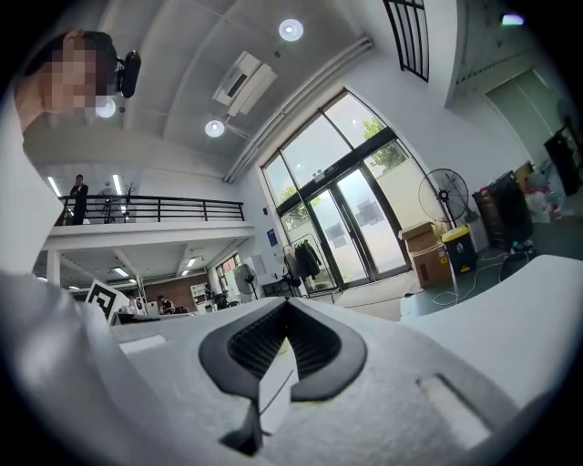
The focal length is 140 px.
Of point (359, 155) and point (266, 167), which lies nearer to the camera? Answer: Point (359, 155) is nearer the lens.
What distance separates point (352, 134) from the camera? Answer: Close to 2.64 m.
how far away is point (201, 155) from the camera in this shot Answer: I'd estimate 4.22 m.
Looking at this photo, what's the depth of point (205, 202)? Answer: That's 3.84 m.
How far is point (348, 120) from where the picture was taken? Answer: Estimated at 2.66 m.
